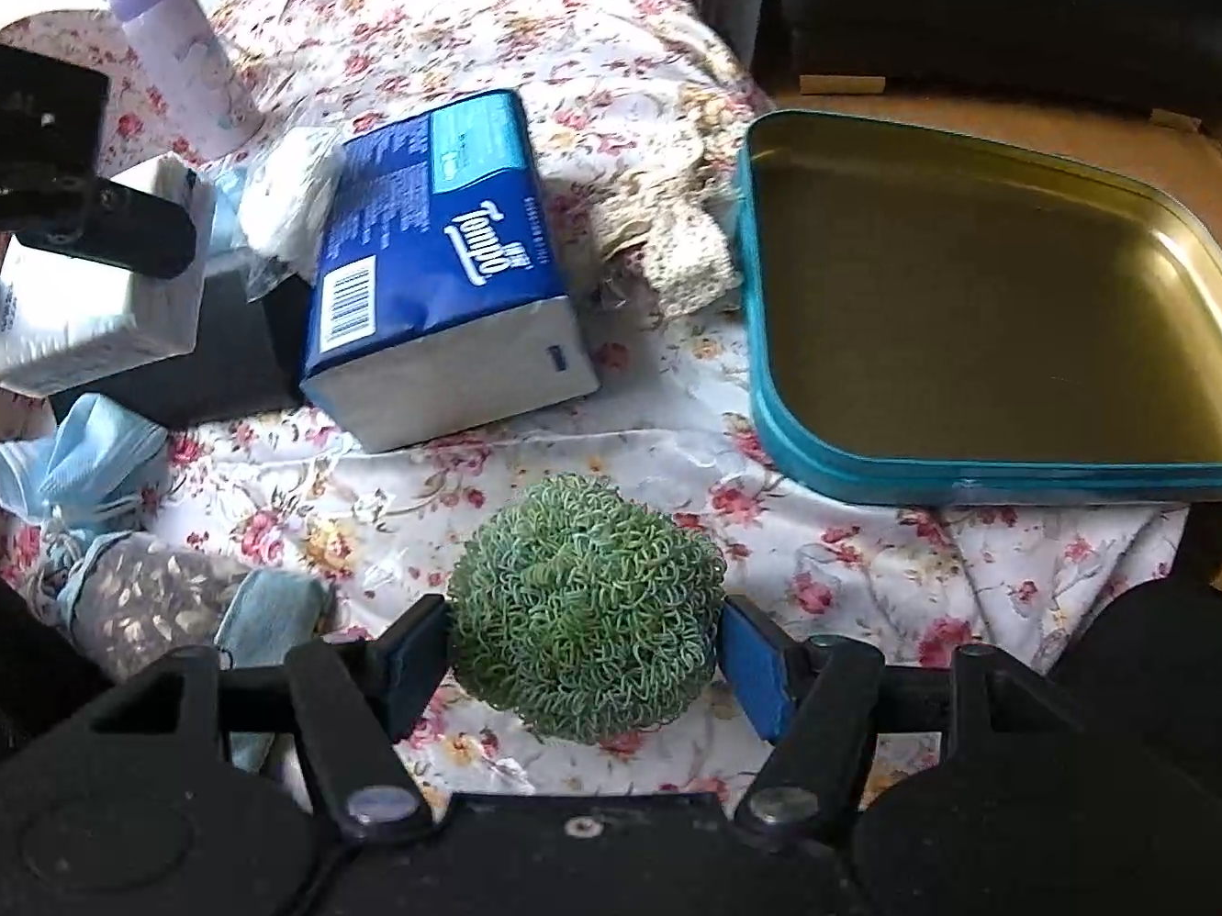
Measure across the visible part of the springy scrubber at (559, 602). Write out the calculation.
Actual size ≈ 5.4 cm
Endpoints: (464, 553), (710, 680)
Size in the image = √((710 − 464)² + (680 − 553)²) = 277 px
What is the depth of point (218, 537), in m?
0.26
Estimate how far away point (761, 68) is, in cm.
102.0
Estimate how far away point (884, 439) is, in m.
0.24
